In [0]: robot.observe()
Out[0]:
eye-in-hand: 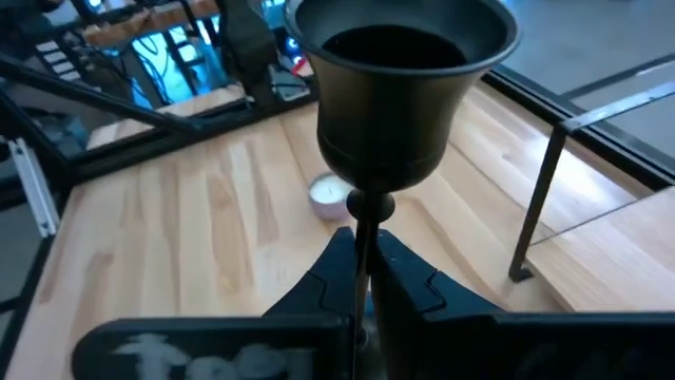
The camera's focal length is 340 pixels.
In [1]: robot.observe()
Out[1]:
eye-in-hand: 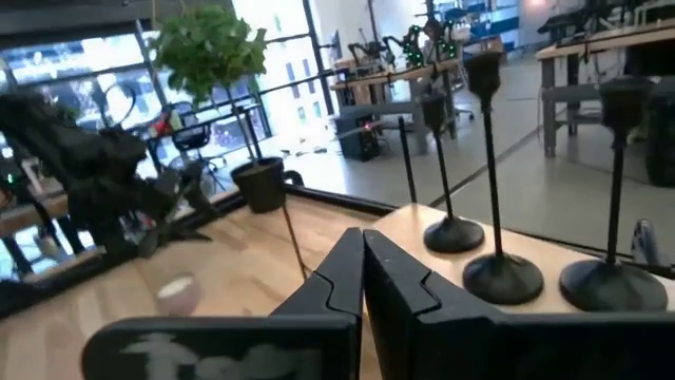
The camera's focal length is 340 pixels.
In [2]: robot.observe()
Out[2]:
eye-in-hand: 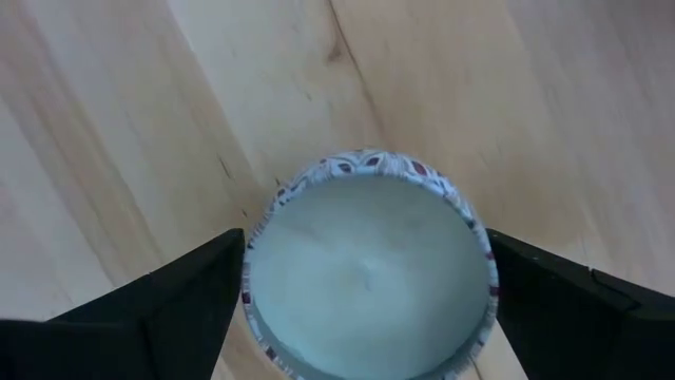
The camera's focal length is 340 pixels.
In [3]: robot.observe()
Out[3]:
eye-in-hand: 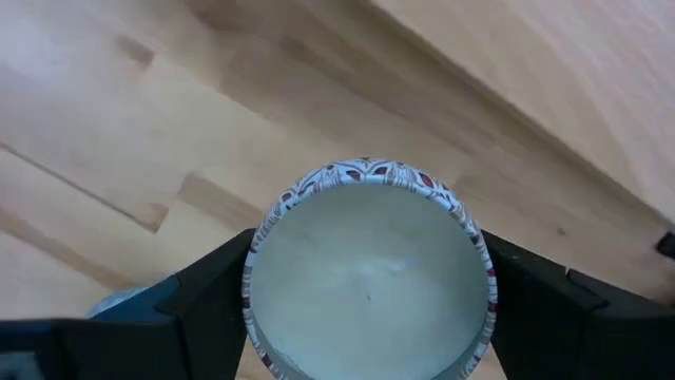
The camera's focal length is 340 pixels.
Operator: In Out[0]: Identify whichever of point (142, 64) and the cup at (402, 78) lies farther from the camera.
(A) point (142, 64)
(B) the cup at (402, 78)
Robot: (A)
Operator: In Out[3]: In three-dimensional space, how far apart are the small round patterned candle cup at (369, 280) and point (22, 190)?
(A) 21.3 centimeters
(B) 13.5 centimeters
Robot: (A)
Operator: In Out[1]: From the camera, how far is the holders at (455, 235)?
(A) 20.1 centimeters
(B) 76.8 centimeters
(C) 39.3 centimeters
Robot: (C)
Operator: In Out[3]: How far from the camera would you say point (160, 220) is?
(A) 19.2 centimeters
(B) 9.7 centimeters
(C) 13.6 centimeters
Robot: (A)
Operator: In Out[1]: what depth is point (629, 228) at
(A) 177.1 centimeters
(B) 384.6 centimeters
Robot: (A)
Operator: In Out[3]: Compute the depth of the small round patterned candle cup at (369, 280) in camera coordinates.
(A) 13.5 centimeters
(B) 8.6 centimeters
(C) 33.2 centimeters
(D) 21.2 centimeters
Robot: (B)
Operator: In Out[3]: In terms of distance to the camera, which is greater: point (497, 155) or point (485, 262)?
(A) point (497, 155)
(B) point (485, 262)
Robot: (A)
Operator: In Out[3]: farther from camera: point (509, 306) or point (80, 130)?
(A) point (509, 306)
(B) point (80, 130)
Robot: (B)
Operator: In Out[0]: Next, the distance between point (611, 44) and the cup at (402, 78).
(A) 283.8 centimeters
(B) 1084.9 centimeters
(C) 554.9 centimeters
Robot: (A)
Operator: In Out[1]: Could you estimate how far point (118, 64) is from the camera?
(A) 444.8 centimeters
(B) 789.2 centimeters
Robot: (A)
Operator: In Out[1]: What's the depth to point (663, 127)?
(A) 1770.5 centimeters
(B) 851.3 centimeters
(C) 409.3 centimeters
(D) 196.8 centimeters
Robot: (D)
